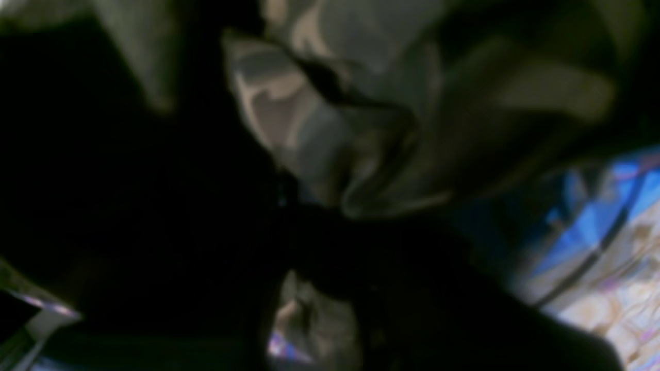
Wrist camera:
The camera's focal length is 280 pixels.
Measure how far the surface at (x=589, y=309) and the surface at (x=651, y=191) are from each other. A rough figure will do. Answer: ~0.06 m
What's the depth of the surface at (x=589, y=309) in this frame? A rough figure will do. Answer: ~0.12 m
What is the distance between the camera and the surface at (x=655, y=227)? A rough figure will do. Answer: ~0.10 m
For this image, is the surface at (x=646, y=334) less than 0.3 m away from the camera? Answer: Yep
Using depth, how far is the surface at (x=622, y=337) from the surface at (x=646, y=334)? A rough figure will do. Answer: ~0.01 m
